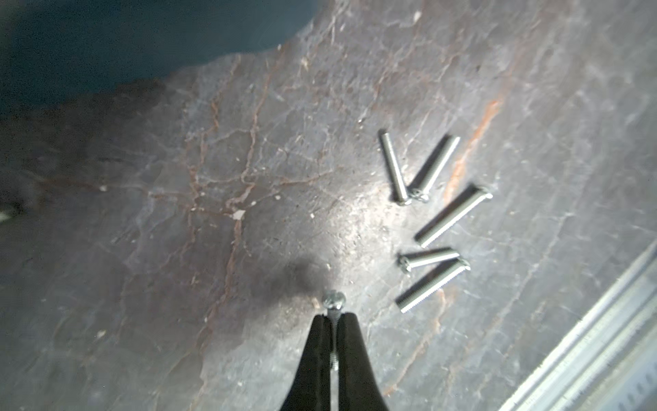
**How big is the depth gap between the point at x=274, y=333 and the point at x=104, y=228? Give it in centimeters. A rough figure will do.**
2

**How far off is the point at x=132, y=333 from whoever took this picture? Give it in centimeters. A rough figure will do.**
9

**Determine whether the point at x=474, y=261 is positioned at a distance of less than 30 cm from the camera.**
Yes.

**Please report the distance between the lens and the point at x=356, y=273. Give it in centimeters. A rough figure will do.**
11

